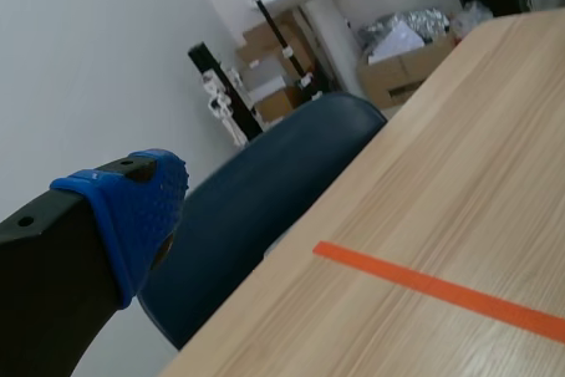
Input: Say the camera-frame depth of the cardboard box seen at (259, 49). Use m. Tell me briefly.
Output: Roughly 2.701 m from the viewpoint.
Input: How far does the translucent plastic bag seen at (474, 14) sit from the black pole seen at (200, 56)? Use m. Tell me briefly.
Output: My estimate is 1.351 m.
